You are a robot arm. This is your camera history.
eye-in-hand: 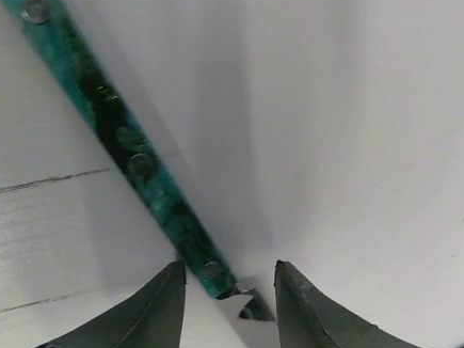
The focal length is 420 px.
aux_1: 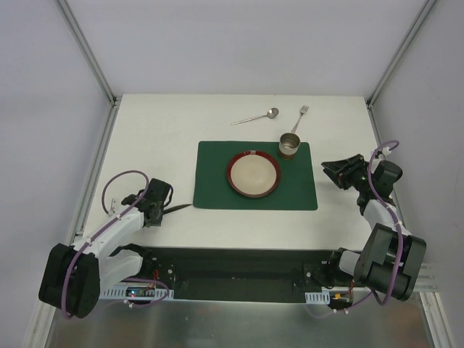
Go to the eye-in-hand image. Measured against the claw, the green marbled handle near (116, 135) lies left.
